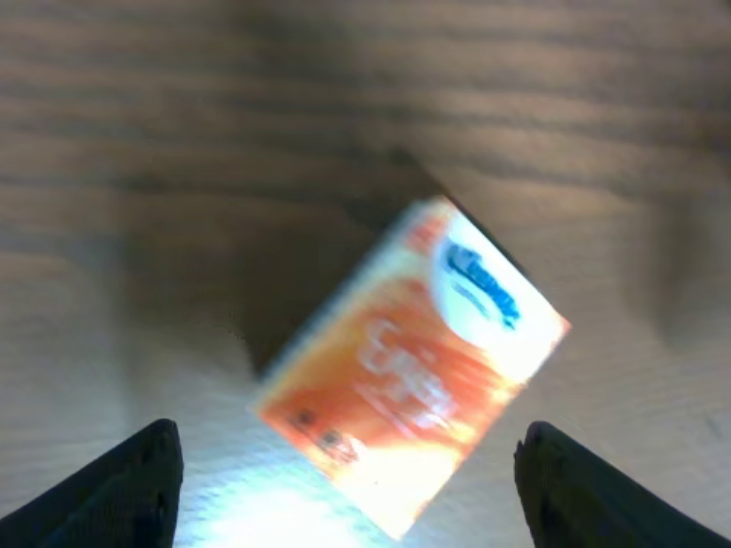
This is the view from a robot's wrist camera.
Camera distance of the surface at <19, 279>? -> 13.1 centimeters
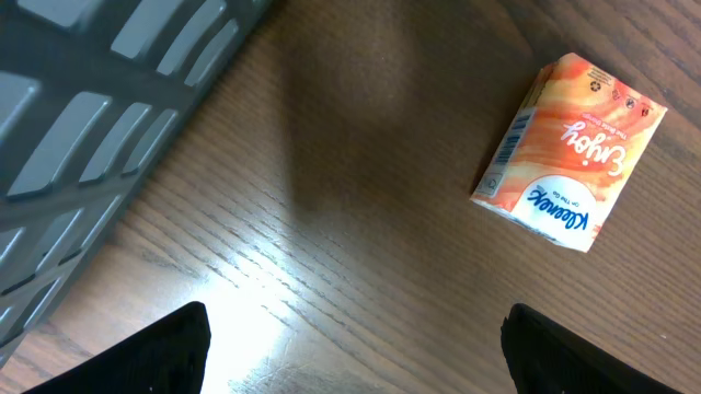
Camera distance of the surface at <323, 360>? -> 18.6 centimeters
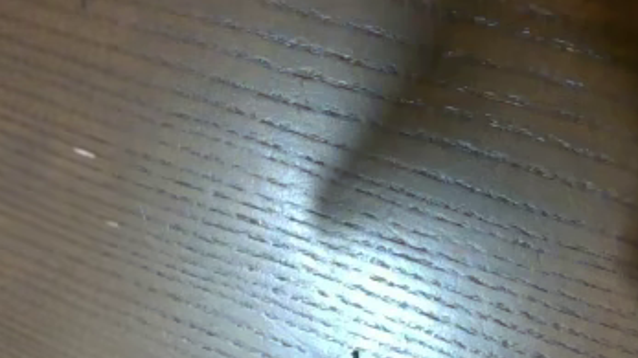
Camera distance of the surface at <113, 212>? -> 14.2 centimeters
